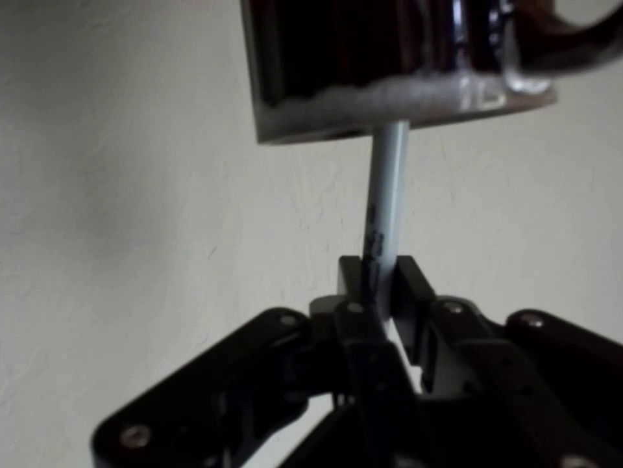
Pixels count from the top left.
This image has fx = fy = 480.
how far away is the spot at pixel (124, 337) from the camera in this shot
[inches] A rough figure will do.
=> 10 inches
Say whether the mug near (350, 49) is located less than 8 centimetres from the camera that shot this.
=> no
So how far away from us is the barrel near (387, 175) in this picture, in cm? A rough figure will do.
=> 15 centimetres
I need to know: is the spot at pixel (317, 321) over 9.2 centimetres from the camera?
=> yes
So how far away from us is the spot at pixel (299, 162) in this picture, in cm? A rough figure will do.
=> 29 centimetres
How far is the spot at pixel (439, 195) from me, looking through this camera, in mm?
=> 319 millimetres
